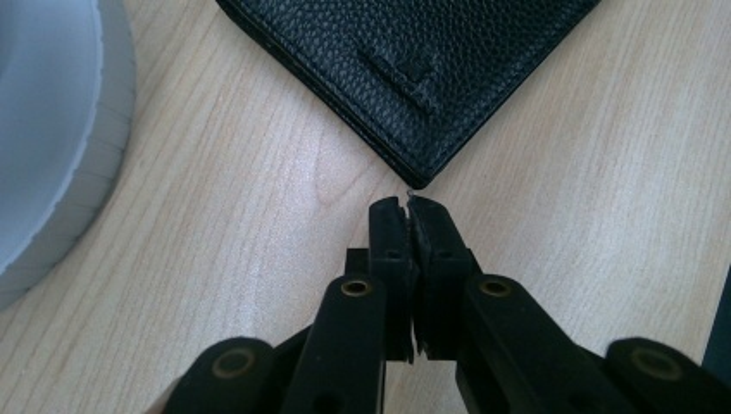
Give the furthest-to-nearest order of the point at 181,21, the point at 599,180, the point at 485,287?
the point at 181,21 > the point at 599,180 > the point at 485,287

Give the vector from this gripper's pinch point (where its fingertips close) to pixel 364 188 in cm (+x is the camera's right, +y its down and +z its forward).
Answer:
(-1.0, -1.4, 1.5)

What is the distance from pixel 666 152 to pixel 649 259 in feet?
0.112

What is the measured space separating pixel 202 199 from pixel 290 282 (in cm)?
4.4

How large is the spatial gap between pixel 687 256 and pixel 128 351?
187 millimetres

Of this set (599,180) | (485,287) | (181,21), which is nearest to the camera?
(485,287)

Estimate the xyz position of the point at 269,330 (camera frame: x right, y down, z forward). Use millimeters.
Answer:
(-33, 42, 127)

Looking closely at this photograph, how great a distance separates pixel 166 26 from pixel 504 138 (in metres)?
0.133

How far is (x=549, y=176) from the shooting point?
121 mm

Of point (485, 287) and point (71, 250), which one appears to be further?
point (71, 250)

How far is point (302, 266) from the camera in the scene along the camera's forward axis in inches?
5.04

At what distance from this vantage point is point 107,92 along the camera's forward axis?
12.6 centimetres

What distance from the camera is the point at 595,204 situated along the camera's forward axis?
118 mm

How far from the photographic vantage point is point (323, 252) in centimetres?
12.8

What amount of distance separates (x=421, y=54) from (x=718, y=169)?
0.322 feet

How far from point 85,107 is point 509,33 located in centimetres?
14.6

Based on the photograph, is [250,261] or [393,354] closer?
[393,354]

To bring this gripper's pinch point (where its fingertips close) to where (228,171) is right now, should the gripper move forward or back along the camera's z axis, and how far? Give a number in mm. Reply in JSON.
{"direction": "forward", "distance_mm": 21}

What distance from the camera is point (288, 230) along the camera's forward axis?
130 mm

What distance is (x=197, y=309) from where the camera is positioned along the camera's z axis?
131 mm

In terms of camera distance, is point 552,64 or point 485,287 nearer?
point 485,287

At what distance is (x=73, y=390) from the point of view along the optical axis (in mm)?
133

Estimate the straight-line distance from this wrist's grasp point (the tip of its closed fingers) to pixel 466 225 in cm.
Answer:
2.5

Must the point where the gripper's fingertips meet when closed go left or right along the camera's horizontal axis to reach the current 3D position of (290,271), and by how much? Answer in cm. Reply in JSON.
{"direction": "left", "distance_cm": 3.5}

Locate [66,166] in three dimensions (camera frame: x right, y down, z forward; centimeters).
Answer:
(-10.5, -1.4, 13.0)

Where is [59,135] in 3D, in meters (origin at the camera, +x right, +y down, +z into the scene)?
(-0.107, -0.025, 0.130)

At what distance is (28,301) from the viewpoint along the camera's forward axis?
0.139 metres
